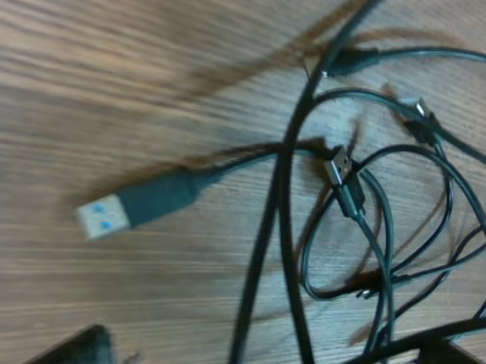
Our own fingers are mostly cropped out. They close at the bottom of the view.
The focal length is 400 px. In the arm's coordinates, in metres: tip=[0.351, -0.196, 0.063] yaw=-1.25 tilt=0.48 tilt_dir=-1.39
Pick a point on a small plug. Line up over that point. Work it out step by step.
Small plug: pixel (346, 183)
Where the gripper would land: (178, 209)
Gap right in the picture ≈ 0.076 m
Gap up in the picture ≈ -0.003 m
Picture right, in the arm's axes = (cos(yaw), sin(yaw)) = (cos(-1.25), sin(-1.25)) = (0.315, -0.949)
Picture up, in the arm's axes = (-sin(yaw), cos(yaw)) = (0.949, 0.315)
Move = gap right · picture right + gap up · picture up = 0.076 · (0.315, -0.949) + (-0.003) · (0.949, 0.315) = (0.021, -0.073) m
Goal = tip + move = (0.351, -0.196) + (0.021, -0.073) = (0.372, -0.269) m
Distance to move = √(0.021² + (-0.073)²) = 0.076 m
Lined up before moving (within 0.02 m)? 0.076 ≥ 0.02, so no
